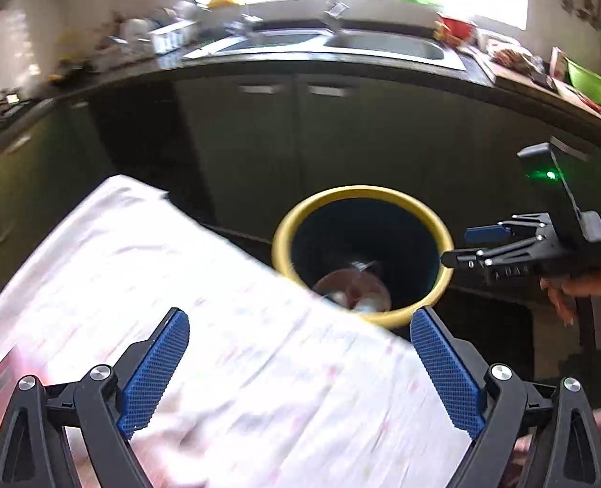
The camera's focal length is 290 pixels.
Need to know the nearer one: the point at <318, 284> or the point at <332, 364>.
the point at <332, 364>

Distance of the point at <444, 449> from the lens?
roughly 0.168 meters

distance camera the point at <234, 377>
roughly 0.223 meters

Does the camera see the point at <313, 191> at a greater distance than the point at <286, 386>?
yes

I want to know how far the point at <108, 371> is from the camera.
roughly 0.065 meters

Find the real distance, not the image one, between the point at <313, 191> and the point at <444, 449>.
roughly 0.783 meters

